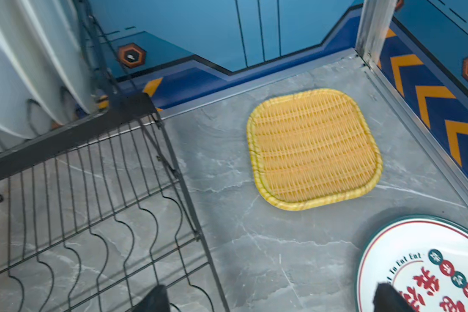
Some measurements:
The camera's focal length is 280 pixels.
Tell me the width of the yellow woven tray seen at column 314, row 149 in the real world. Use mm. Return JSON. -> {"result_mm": 202}
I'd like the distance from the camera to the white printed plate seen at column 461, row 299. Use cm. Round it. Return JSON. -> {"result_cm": 35}
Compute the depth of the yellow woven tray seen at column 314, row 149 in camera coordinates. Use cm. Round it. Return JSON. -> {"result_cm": 48}
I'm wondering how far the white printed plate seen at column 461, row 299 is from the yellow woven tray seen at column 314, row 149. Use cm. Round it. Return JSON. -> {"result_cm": 27}
